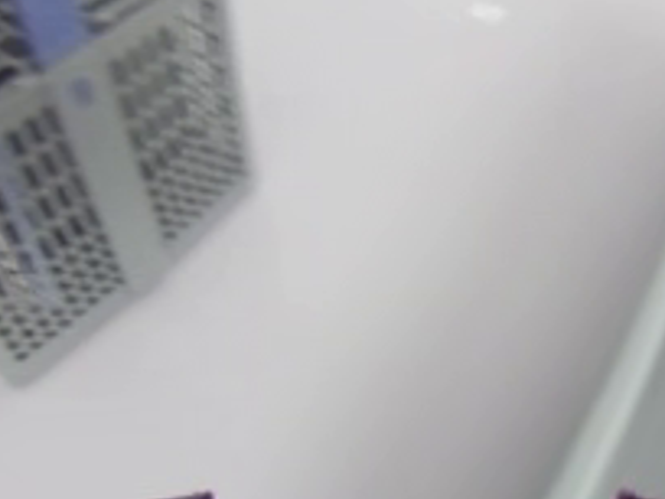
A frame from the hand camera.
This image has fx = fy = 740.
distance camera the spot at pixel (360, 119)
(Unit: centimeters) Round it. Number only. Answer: 37
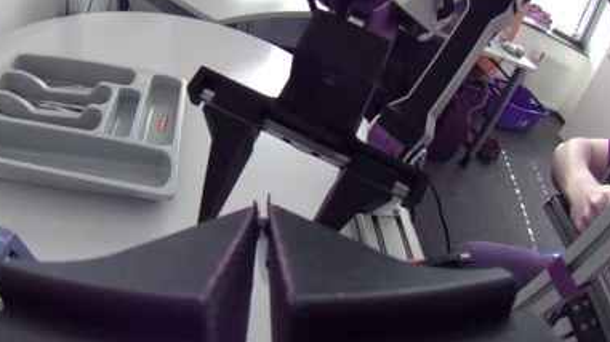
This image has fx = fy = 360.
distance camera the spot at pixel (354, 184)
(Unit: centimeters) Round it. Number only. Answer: 22
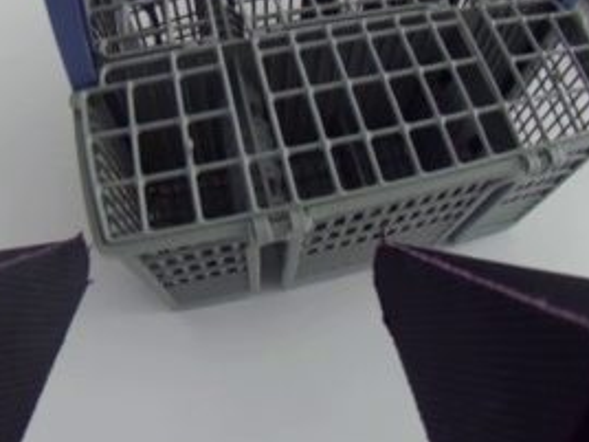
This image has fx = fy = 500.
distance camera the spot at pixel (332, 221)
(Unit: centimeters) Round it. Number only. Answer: 18
